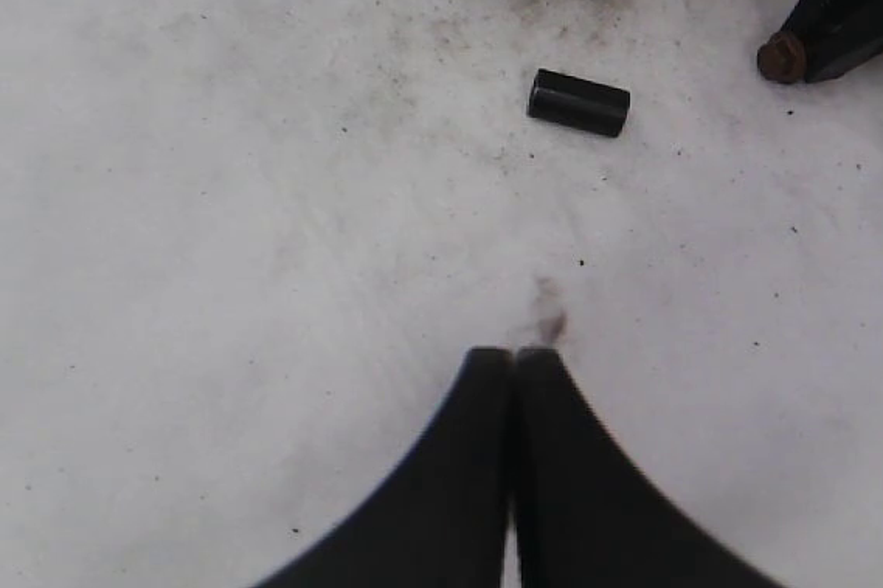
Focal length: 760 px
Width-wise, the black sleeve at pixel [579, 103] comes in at 1.7 centimeters.
